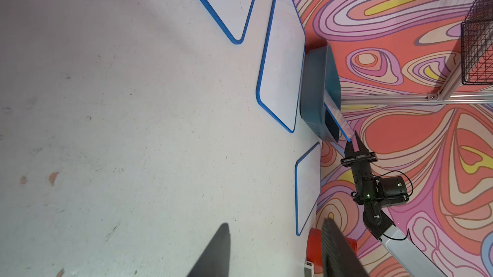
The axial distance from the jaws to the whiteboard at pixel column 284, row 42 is 43.4 cm.
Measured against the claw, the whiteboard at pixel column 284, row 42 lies right.
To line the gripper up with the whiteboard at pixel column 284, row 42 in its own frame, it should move 3.7 cm right and 3.8 cm up.
